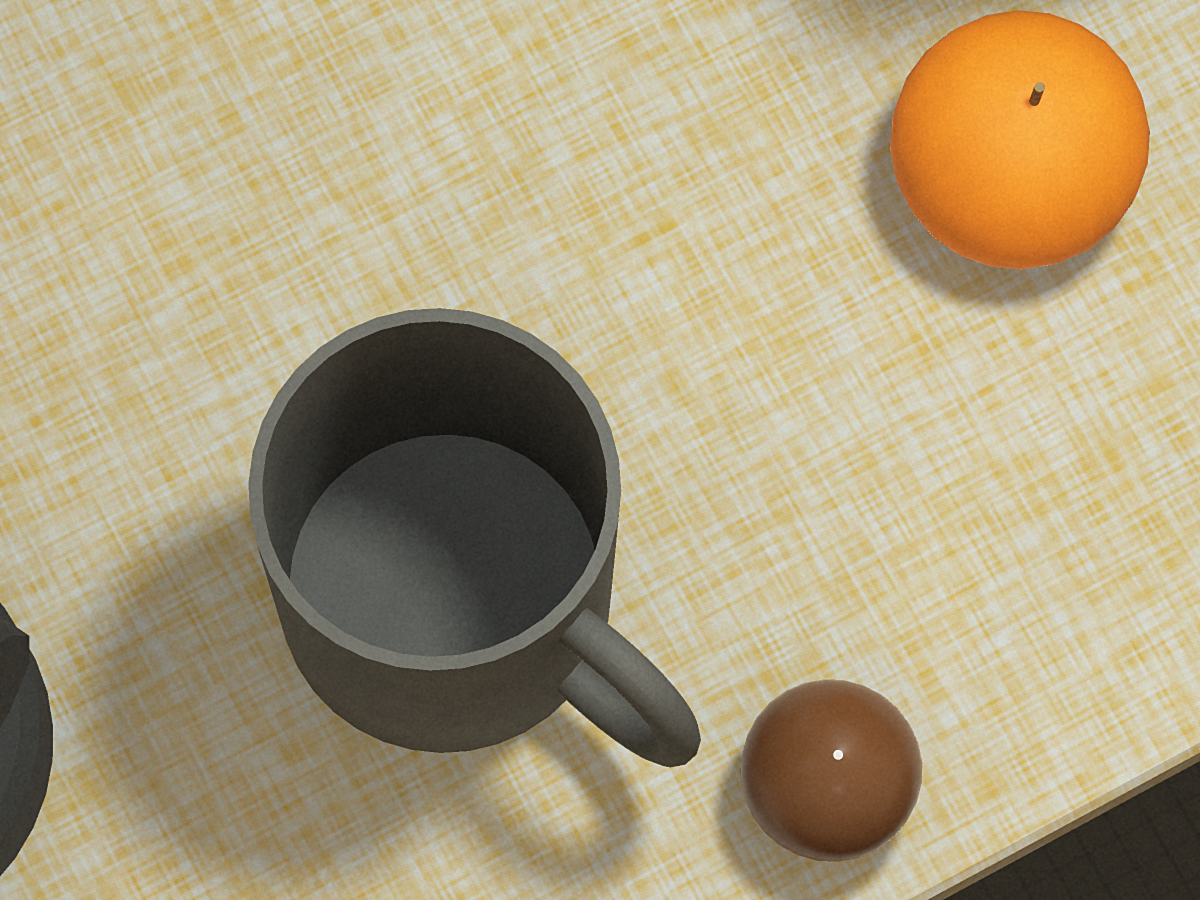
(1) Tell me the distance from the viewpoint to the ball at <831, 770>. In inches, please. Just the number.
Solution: 35.6
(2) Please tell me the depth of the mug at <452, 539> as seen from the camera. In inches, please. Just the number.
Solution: 37.7
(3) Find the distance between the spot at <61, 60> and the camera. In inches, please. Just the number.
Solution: 38.9
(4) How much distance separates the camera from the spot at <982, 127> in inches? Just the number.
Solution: 36.6
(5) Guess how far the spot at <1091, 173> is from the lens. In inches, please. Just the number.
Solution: 36.7
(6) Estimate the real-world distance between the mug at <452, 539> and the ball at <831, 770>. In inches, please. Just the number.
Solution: 4.5
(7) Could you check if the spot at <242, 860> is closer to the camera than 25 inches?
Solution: No
